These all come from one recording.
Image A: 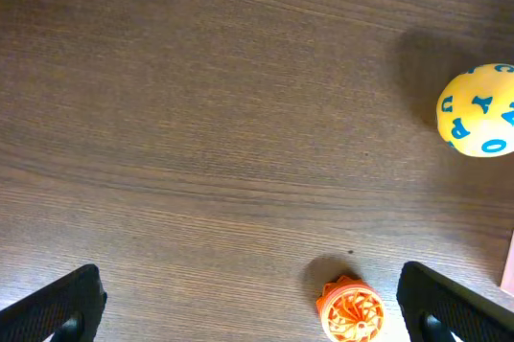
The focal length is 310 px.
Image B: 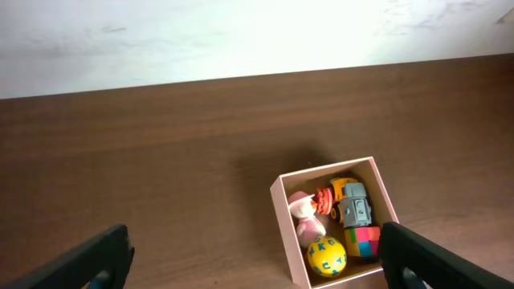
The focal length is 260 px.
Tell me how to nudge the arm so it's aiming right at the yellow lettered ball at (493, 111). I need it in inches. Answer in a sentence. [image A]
Move 6.1 inches to the right and 0.7 inches up to align with the yellow lettered ball at (493, 111).
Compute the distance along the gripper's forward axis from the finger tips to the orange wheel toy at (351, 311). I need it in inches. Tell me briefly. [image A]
3.9 inches along the approach axis.
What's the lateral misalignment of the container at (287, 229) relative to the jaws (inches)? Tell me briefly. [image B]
I'd say 2.1 inches to the right.
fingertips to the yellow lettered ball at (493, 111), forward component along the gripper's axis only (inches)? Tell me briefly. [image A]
It's 5.0 inches.
